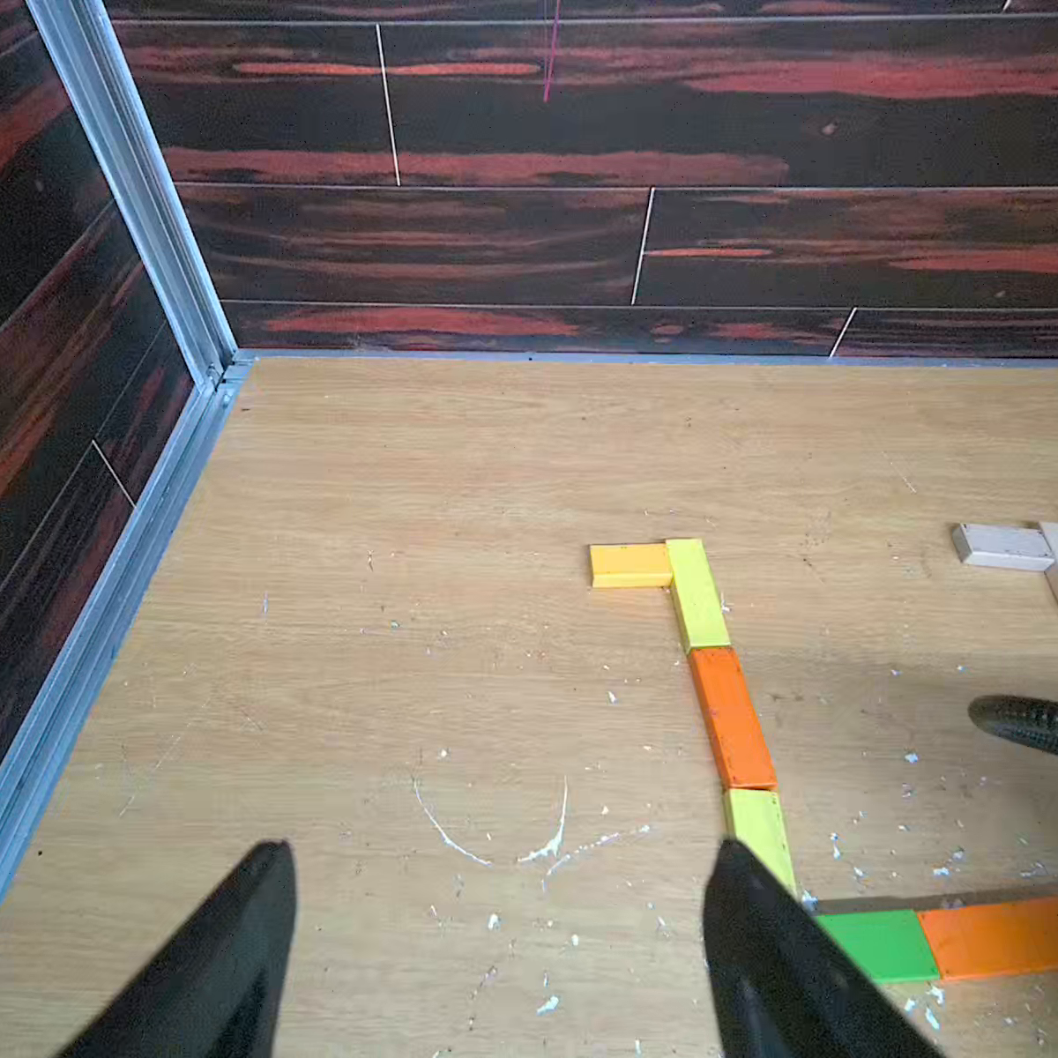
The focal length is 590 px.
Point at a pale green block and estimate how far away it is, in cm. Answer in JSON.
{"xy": [691, 575], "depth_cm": 44.2}
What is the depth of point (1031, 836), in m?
0.346
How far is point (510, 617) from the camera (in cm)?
43.8
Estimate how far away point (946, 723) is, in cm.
38.6
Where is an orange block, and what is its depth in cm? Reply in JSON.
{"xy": [733, 725], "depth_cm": 37.6}
